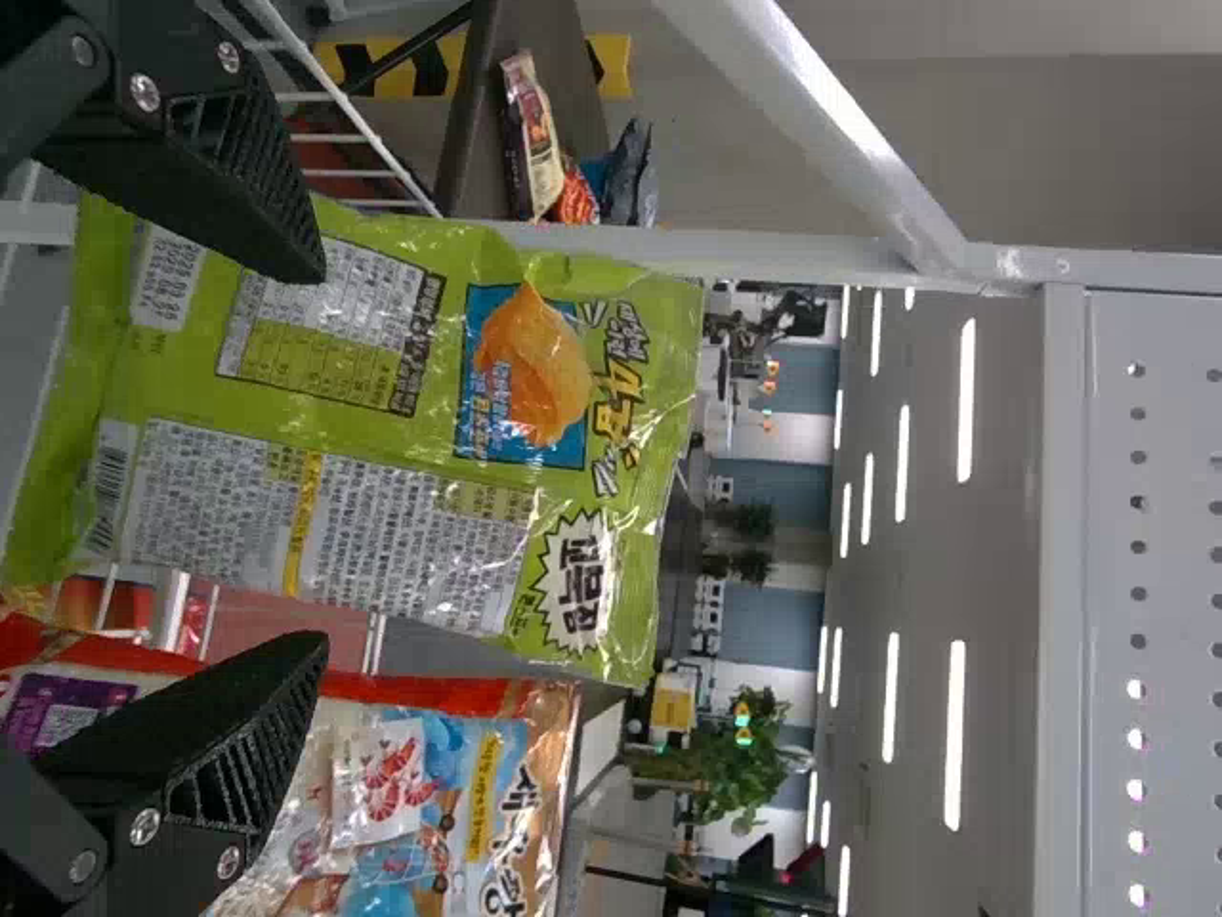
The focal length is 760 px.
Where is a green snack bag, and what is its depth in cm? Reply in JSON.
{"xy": [440, 434], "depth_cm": 24.6}
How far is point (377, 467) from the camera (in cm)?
24.3
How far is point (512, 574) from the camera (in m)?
0.252
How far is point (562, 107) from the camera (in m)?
1.389
